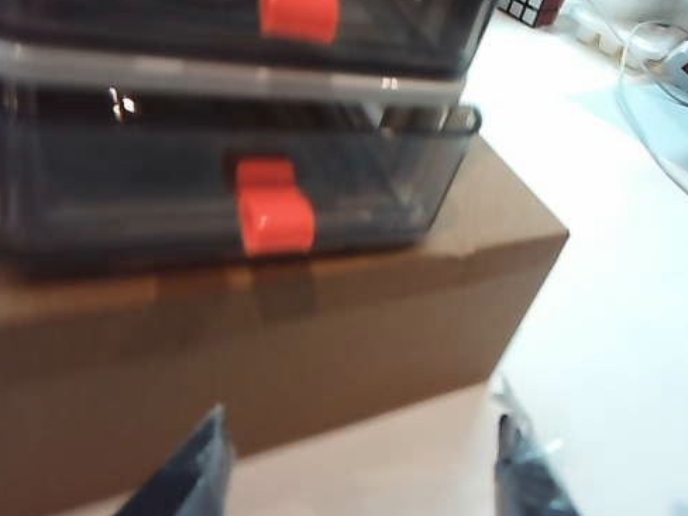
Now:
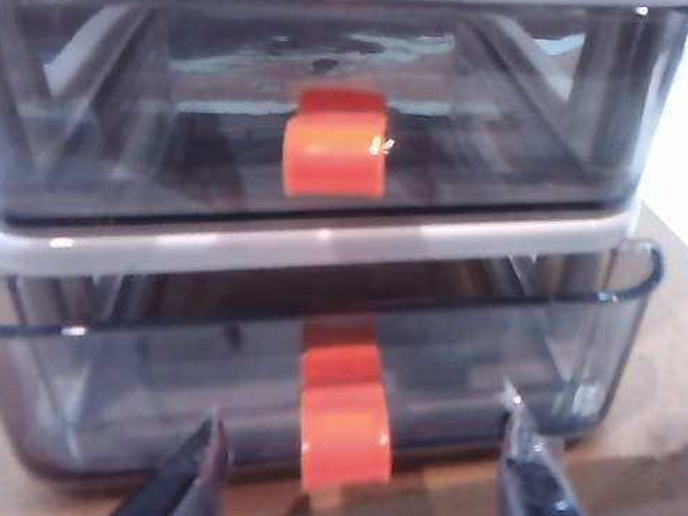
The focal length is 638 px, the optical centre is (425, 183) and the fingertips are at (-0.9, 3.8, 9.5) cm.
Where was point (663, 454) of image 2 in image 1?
[463, 255]
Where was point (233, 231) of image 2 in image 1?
[193, 60]
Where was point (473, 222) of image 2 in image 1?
[363, 75]
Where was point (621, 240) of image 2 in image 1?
[455, 101]
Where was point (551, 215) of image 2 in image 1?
[411, 77]
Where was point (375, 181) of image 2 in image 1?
[330, 30]
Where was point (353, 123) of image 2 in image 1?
out of view
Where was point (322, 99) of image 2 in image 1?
out of view
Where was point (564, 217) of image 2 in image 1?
[420, 80]
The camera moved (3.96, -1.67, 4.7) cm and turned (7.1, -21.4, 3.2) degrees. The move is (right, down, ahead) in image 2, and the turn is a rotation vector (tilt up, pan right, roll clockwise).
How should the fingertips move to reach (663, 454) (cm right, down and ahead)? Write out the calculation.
In image 1: (463, 255)
Lens distortion: small
With the camera's turn undone = (463, 255) rotated by (-7.1, 21.4, -3.2) degrees = (731, 339)
Disparity in y = 339 − 454 = -115 px
Pixels from centre = 339 − 183 = 156 px
Depth = (focal length × move down − pixels from centre × move ahead) ÷ disparity = (638 × (-1.67) − 156 × 4.7) ÷ (-115) = (-1065.46 − 733.2) ÷ (-115) = -1798.66 ÷ (-115) = 15.6 cm
Right of the camera = (x − centre x) × depth ÷ focal length = (663 − 425) × 15.6 ÷ 638 = 5.8 cm
Down from the camera = (y − centre y) × depth ÷ focal length = (454 − 183) × 15.6 ÷ 638 = 6.6 cm
From the fingertips = (right, down, depth) − fingertips = (5.8, 6.6, 15.6) − (-0.9, 3.8, 9.5) = (6.7, 2.8, 6.1) cm
Is that point where the fingertips would close? no
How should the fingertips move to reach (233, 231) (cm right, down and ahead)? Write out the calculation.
In image 1: (193, 60)
Lens distortion: small
With the camera's turn undone = (193, 60) rotated by (-7.1, 21.4, -3.2) degrees = (439, 152)
Disparity in x = 439 − 233 = 206 px
Pixels from centre = 439 − 425 = 14 px
Depth = (focal length × move right − pixels from centre × move ahead) ÷ disparity = (638 × 3.96 − 14 × 4.7) ÷ 206 = (2526.48 − 65.8) ÷ 206 = 2460.68 ÷ 206 = 11.9 cm
Right of the camera = (x − centre x) × depth ÷ focal length = (233 − 425) × 11.9 ÷ 638 = -3.6 cm
Down from the camera = (y − centre y) × depth ÷ focal length = (231 − 183) × 11.9 ÷ 638 = 0.9 cm
From the fingertips = (right, down, depth) − fingertips = (-3.6, 0.9, 11.9) − (-0.9, 3.8, 9.5) = (-2.7, -2.9, 2.4) cm
Is that point where the fingertips would close? no
